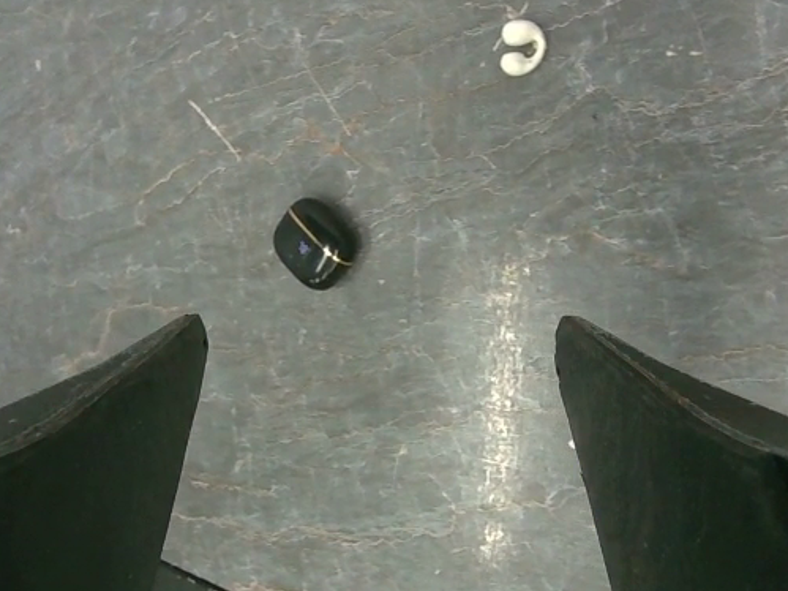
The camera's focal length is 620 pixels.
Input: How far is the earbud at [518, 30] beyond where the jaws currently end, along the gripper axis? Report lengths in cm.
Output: 21 centimeters
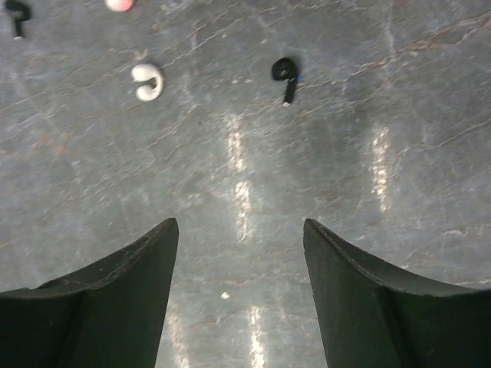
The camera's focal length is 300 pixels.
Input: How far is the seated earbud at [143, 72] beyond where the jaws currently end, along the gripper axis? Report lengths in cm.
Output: 14 centimeters
